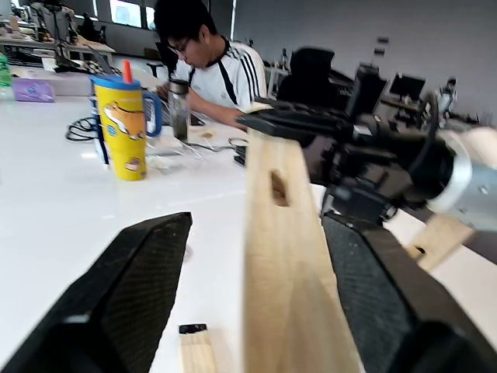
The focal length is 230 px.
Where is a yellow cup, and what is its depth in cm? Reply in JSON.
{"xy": [119, 99], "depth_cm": 46.6}
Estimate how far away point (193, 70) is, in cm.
118.2
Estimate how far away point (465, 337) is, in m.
0.042
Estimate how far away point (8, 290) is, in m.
0.296
